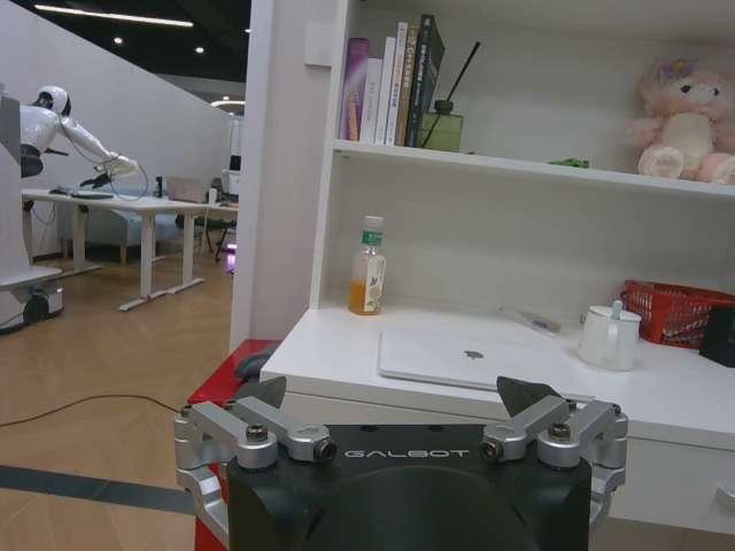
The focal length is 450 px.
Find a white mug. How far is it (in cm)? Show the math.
Pixel: (608, 335)
Opposite edges: (602, 368), (618, 301)
Size in pixels = √((618 - 602)² + (368 - 301)²) = 69 px
Real size ≈ 12.1 cm
Distance = focal length · real size / size in pixels = 450 · 12.1 / 69 = 78.9 cm
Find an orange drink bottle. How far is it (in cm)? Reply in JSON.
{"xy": [365, 268], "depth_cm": 92.0}
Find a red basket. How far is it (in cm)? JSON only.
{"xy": [677, 311], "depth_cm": 95.4}
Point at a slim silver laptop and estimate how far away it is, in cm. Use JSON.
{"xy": [470, 359], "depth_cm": 71.2}
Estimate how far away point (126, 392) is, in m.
2.032
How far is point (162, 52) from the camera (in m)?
5.643
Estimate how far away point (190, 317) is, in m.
3.152
